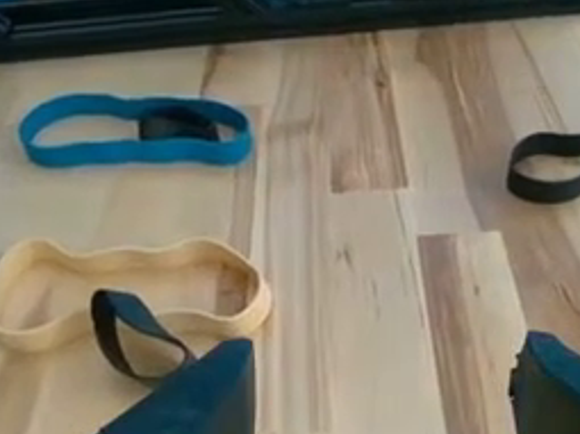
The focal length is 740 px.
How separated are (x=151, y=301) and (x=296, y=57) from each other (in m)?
0.236

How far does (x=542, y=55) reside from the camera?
1.643 feet

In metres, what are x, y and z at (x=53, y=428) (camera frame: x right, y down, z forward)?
(-0.103, 0.092, 0.323)

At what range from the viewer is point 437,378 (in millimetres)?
320

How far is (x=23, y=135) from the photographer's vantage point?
479 mm

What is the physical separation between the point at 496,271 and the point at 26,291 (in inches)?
9.48

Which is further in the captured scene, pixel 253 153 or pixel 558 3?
pixel 558 3

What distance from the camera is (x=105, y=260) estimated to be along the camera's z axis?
38.8 centimetres

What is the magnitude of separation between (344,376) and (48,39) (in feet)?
1.220

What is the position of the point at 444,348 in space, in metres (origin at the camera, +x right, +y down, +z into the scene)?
(0.071, 0.060, 0.331)

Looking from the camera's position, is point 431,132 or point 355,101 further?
point 355,101

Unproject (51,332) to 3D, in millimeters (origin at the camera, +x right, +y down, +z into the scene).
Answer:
(-113, 55, 353)

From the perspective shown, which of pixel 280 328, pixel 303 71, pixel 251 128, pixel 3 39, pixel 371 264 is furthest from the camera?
pixel 3 39

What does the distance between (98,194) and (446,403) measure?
24.1 cm

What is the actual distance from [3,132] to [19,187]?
0.064 meters

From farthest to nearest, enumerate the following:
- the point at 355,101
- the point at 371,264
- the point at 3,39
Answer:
the point at 3,39
the point at 355,101
the point at 371,264

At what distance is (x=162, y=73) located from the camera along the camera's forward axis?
0.537 meters

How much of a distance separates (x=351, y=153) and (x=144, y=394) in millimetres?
192

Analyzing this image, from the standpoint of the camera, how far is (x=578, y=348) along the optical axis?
32.2 centimetres

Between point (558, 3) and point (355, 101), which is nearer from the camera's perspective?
point (355, 101)

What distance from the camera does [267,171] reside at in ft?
1.442

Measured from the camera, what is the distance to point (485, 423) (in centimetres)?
30.0

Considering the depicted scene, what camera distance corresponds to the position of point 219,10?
1.830 feet
